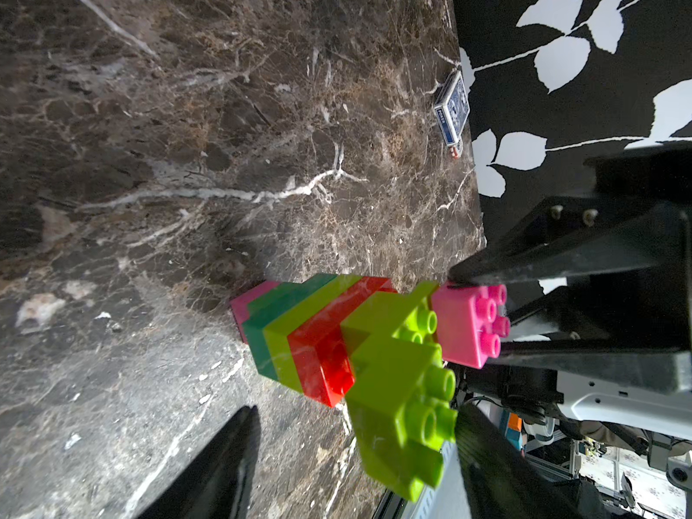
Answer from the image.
Question: What's the straight distance from the spot at column 569, row 332 over to the blue card box at column 452, row 110? Reply in plain English.
Answer: I'd say 14.6 in.

Question: Looking at this photo, what's the depth of the spot at column 185, row 242? Reply in plain English.
Answer: 6.9 in, roughly.

Question: Can you estimate how far the spot at column 473, row 28 is from the spot at column 491, row 350? Reply in plain English.
Answer: About 25.6 in apart.

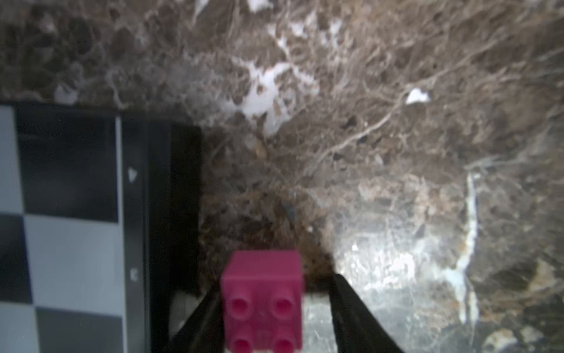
Question: What's the straight distance from the black-and-grey checkered board at column 61, row 214 over to the loose pink brick at column 263, row 301? Reply in plain English.
Answer: I'd say 3.0 in.

Question: Looking at this photo, what's the depth of the spot at column 119, row 166? Reply in plain English.
Answer: 2.5 in, roughly.

Question: Can you estimate how far the spot at column 237, row 15 is from the spot at column 285, row 52? Reply in plain English.
Answer: About 1.0 in apart.

